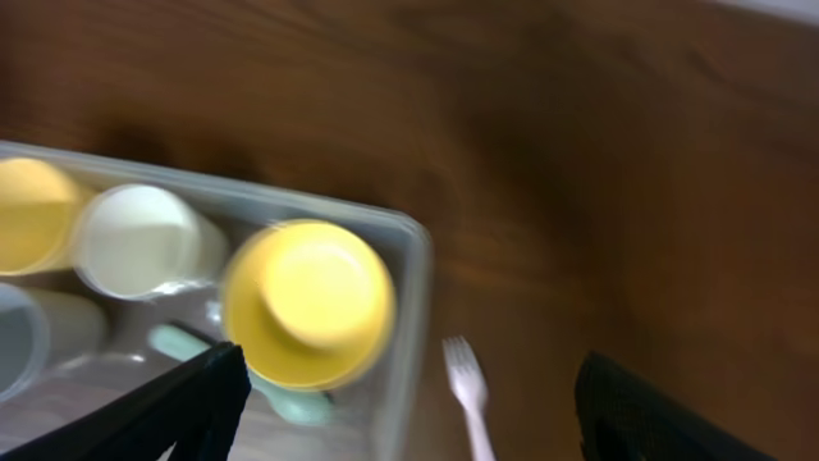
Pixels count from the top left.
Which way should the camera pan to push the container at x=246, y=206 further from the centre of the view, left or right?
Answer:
right
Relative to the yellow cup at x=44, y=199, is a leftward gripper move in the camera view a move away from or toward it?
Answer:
toward
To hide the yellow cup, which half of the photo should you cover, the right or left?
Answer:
left
